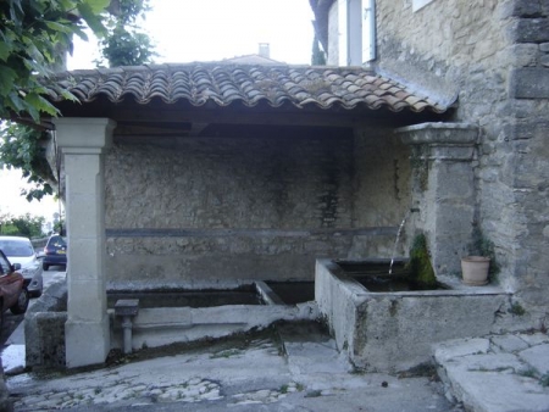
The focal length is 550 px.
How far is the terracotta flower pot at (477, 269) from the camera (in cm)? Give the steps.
Edges: (475, 255), (475, 285)
Real size ≈ 25.2 cm
Size in pixels = 285 - 255 = 30 px
Depth = focal length · real size / size in pixels = 550 · 25.2 / 30 = 462.0 cm
